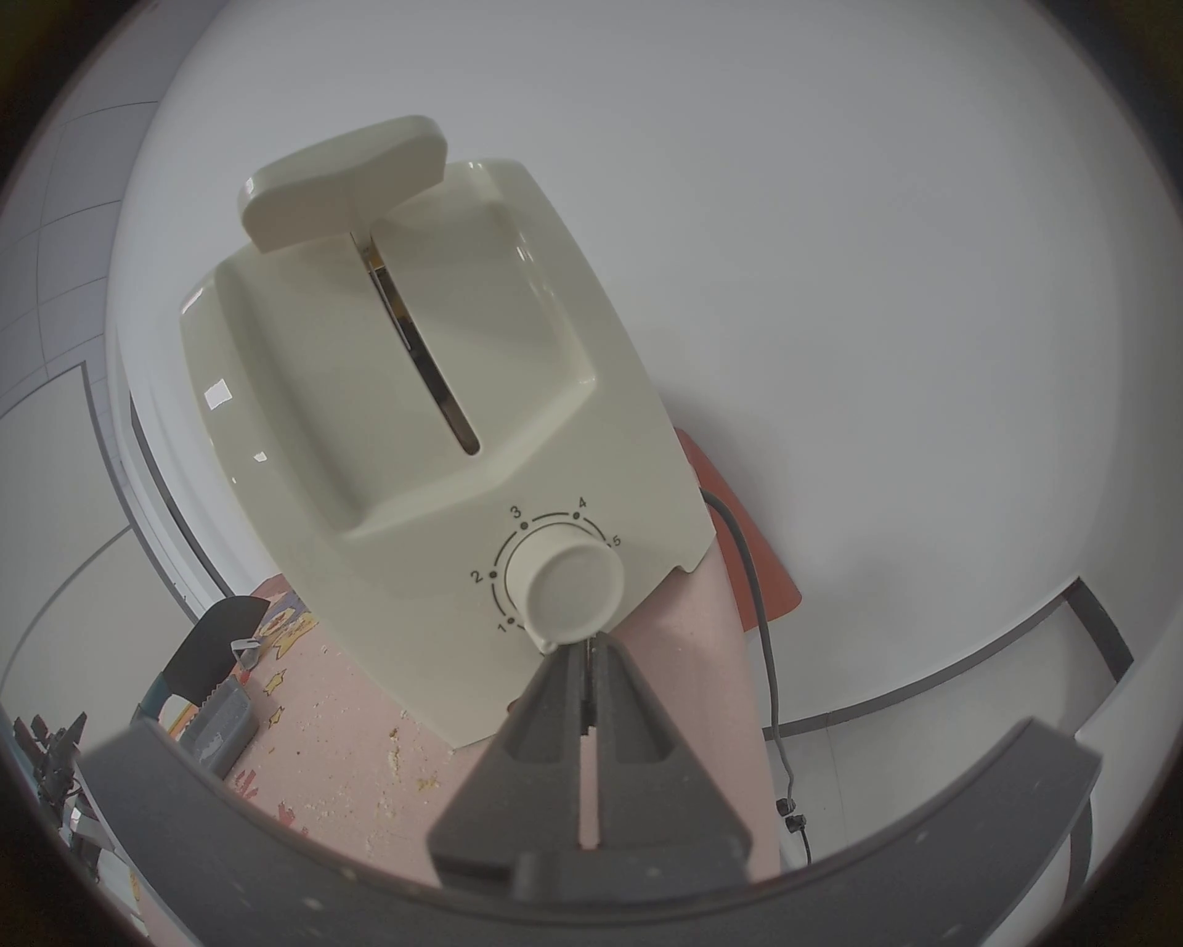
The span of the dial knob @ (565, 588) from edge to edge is 2.9 centimetres.
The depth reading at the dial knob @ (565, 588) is 7.7 centimetres.
